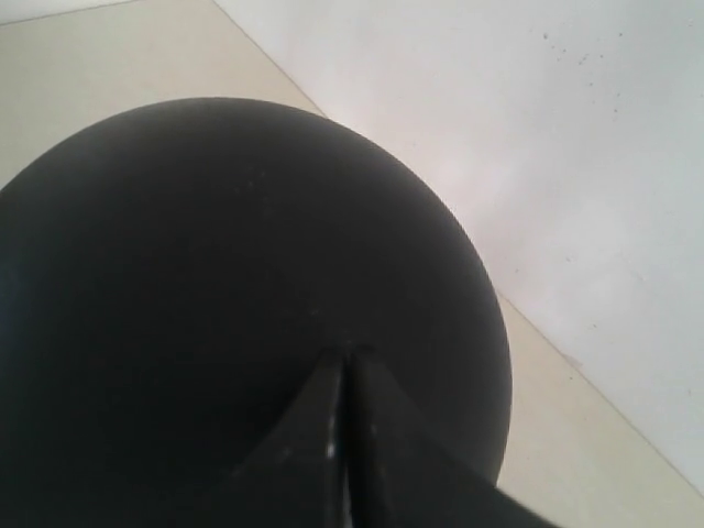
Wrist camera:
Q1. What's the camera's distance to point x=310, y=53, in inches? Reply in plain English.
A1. The distance from the camera to point x=310, y=53 is 30.8 inches.

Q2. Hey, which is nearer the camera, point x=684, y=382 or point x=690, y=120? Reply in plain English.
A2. In the comparison between point x=684, y=382 and point x=690, y=120, the closer to the camera is point x=690, y=120.

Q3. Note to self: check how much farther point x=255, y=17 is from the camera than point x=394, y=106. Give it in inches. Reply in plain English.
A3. Seen from the camera, point x=255, y=17 lies further off than point x=394, y=106 by about 6.9 inches.

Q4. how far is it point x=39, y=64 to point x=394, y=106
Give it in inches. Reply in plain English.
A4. The Euclidean distance from point x=39, y=64 to point x=394, y=106 measures 19.0 inches.

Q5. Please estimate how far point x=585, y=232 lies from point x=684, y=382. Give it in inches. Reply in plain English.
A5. The distance separating point x=585, y=232 and point x=684, y=382 is roughly 6.6 inches.

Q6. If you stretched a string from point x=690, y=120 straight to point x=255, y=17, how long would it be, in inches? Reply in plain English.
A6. A string stretched from point x=690, y=120 to point x=255, y=17 would measure 25.7 inches.

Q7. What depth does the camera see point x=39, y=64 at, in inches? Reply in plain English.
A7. The camera is separated from point x=39, y=64 by 29.1 inches.

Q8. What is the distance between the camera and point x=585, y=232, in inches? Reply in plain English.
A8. The camera is separated from point x=585, y=232 by 21.3 inches.

